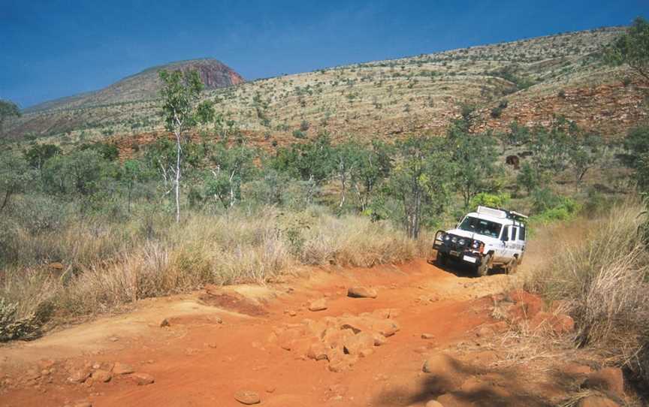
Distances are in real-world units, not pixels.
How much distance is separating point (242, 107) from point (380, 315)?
63231 mm

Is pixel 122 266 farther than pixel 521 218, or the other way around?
pixel 521 218

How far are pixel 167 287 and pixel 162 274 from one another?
0.22m

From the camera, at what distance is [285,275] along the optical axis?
25.8 feet

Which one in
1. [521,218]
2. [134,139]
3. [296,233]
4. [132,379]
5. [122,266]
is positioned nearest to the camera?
[132,379]

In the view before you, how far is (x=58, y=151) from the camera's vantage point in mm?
29984

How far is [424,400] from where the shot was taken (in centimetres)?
302

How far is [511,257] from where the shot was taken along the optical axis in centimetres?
1210

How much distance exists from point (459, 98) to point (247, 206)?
181 feet

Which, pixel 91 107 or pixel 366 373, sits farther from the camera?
pixel 91 107

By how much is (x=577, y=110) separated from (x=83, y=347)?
5632 centimetres

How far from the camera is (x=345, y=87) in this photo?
71.9 metres

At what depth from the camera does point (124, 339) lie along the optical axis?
4297 millimetres

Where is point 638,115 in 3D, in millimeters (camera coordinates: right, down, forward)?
(35151, -9869, 44188)

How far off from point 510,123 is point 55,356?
54.7 m

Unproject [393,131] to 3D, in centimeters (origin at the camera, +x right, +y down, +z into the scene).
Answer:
(944, -985, 5369)

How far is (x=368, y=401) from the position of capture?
10.5 ft

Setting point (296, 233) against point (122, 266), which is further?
point (296, 233)

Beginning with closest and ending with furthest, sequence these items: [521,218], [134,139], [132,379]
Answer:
[132,379], [521,218], [134,139]

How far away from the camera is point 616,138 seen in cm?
4150

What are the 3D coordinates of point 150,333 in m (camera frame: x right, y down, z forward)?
(-2.01, 1.50, 4.57)

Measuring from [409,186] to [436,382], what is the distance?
12.5 meters

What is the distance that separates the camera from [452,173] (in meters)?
21.8
